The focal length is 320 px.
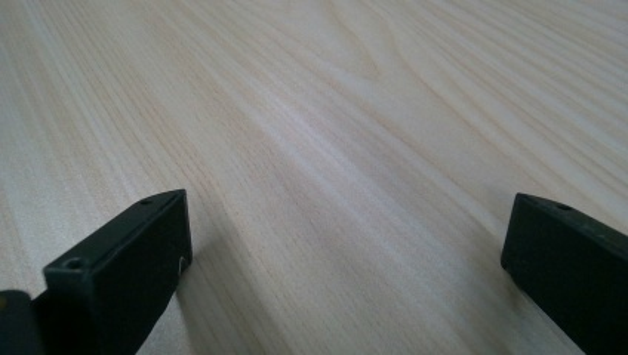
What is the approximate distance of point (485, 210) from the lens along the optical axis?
0.342 ft

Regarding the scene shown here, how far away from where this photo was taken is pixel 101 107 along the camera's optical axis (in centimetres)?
12.4

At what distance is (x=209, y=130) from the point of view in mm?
119

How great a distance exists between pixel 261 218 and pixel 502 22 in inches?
5.44

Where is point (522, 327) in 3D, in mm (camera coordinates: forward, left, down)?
(88, -58, 42)

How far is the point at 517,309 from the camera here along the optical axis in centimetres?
9.1

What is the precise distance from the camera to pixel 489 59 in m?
0.135

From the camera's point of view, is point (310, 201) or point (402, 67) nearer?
point (310, 201)

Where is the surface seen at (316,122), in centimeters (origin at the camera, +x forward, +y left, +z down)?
(12.0, -0.1, -2.1)

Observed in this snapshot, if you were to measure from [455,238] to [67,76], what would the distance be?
16.1cm

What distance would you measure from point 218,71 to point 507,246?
0.121m

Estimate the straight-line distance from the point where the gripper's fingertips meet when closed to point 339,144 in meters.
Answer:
0.019

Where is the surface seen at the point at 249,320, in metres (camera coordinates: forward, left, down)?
(0.090, 0.018, 0.040)

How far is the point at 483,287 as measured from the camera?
9.3cm

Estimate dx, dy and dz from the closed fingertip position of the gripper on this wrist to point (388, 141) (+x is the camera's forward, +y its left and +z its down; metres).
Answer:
(0.004, -0.018, -0.020)

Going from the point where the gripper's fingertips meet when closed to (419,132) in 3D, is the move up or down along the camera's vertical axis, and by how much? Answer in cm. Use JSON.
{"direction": "up", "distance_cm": 2.3}

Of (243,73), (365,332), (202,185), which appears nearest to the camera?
(365,332)

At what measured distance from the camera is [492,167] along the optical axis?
111mm

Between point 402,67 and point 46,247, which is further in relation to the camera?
point 402,67

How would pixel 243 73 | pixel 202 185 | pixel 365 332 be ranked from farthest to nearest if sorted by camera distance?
pixel 243 73
pixel 202 185
pixel 365 332

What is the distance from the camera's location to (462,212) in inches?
4.09

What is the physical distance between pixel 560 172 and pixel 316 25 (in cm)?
11.2

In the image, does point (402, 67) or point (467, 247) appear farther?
point (402, 67)

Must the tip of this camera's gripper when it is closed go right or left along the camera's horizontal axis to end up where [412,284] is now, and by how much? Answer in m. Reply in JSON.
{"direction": "right", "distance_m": 0.020}

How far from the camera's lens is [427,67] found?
5.23 inches

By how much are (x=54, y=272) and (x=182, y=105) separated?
0.086 metres

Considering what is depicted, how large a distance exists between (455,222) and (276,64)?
9.2 cm
